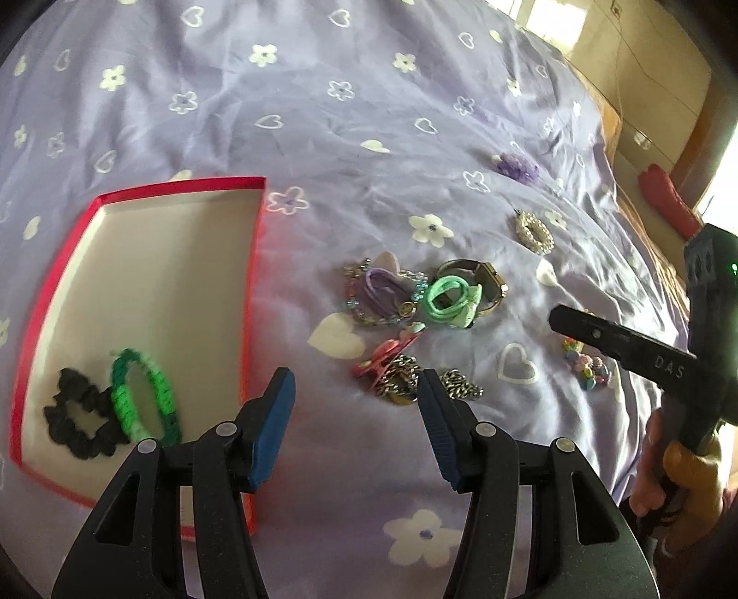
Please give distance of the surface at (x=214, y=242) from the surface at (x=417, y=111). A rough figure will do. 40 cm
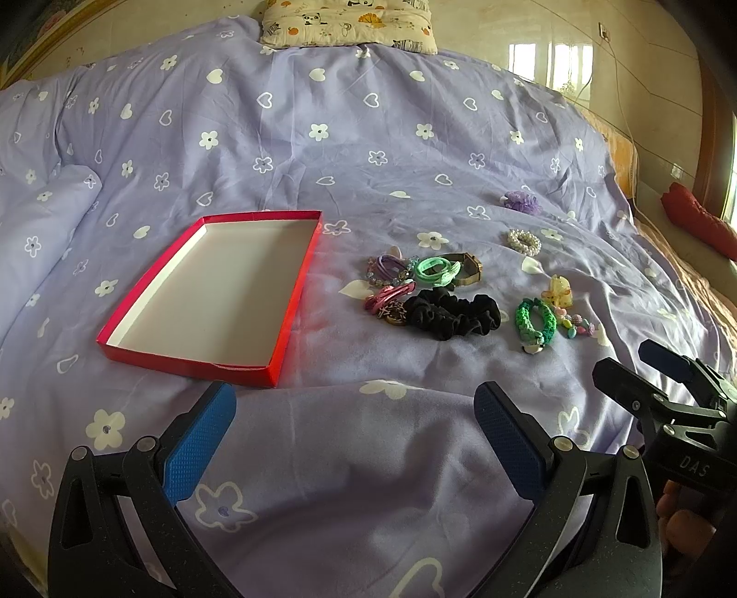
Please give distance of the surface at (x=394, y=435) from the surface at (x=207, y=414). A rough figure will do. 11 cm
